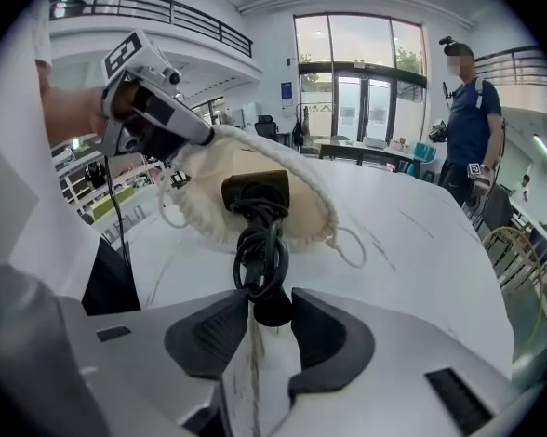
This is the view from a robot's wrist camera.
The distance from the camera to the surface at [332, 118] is 328.0 cm.
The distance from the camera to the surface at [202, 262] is 17.9 cm.
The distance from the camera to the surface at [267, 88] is 318.5 cm.
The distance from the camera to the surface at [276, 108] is 343.1 cm.
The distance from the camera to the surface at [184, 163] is 14.6 cm.
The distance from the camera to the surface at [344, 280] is 14.1 cm.
